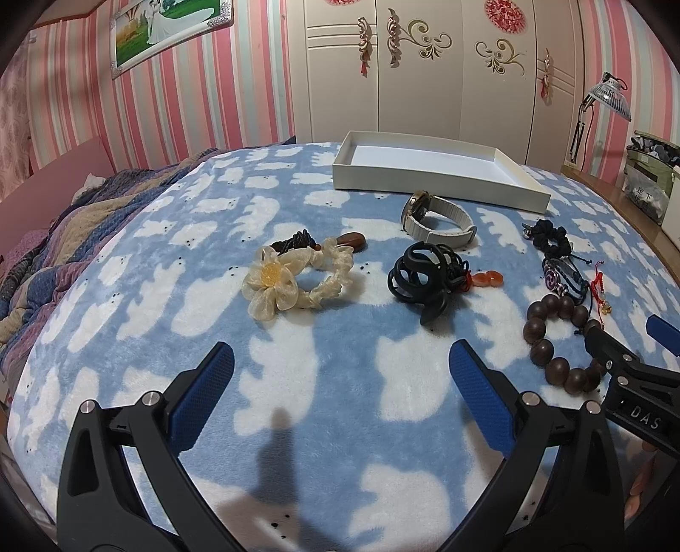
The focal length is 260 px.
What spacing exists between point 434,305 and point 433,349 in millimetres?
30

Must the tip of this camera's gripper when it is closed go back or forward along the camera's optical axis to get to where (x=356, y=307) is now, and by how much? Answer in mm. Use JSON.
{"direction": "forward", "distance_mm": 61}

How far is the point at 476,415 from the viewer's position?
7.8cm

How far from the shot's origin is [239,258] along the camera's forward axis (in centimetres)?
23.7

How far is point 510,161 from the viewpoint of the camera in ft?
1.32

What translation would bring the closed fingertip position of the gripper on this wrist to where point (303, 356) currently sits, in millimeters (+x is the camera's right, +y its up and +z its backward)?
(-23, -20, -30)

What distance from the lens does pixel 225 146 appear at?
172.0 cm

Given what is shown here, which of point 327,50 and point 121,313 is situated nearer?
point 121,313

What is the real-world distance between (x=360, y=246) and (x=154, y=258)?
0.753 ft

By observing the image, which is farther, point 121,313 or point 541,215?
point 541,215

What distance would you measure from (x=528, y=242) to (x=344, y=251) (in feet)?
0.74

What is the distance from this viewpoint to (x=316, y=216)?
0.29 metres

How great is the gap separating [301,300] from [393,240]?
116 millimetres

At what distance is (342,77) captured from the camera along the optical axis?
0.93 meters

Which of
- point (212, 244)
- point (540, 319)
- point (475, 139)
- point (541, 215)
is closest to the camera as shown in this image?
point (540, 319)

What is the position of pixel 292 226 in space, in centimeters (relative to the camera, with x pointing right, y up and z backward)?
(-5.0, 4.8, -27.4)

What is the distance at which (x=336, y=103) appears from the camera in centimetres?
101.9

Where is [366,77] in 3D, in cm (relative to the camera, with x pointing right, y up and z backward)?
(12.0, 85.4, -92.0)

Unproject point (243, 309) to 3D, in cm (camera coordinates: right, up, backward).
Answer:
(-7.4, -3.0, -19.1)

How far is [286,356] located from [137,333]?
0.14 meters

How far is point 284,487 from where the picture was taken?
0.10 m

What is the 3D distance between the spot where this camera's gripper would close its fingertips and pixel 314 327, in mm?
51

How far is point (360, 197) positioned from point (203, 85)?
194.9cm

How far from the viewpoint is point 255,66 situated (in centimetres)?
131.4

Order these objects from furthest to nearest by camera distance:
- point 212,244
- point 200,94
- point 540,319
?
point 200,94, point 212,244, point 540,319

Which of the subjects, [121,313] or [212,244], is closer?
[121,313]

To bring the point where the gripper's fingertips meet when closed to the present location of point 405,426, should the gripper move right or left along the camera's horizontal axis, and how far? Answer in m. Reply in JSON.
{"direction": "right", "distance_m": 0.037}
